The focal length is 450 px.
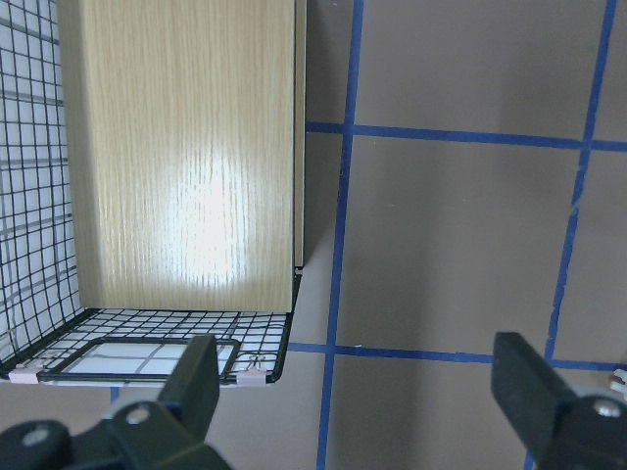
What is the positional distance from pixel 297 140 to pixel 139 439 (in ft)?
1.211

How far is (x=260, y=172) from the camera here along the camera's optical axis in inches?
16.60

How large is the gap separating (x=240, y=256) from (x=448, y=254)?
0.214 metres

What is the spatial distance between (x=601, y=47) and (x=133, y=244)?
1.625 ft

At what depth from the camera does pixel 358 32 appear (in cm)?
44.8

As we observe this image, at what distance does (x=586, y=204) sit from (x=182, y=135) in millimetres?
407

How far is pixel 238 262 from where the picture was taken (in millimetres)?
437

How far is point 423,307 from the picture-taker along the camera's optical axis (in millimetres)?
482

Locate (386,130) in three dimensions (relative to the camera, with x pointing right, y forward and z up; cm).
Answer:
(7.1, 46.0, 10.8)

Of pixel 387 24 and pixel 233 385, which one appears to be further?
pixel 387 24

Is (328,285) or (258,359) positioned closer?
(258,359)

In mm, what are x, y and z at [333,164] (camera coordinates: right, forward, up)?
(18, 462, 73)

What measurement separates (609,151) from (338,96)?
0.923ft

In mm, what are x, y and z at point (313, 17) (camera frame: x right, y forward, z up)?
(-2, 444, 215)

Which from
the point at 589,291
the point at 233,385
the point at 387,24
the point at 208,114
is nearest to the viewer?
the point at 233,385

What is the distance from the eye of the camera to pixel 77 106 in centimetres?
41.0

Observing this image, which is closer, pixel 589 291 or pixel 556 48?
pixel 556 48

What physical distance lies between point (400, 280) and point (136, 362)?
26.5 cm

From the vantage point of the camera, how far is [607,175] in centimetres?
46.3

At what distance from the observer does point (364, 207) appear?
0.469m

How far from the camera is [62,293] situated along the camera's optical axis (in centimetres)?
44.4

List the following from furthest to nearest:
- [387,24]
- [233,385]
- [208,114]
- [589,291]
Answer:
[589,291]
[387,24]
[208,114]
[233,385]

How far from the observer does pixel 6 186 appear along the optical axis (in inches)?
14.92
